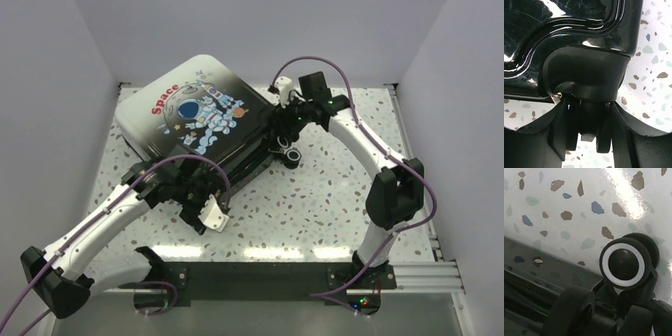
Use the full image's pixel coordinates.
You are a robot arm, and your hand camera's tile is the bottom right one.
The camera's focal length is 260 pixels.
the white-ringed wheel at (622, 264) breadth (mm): 69
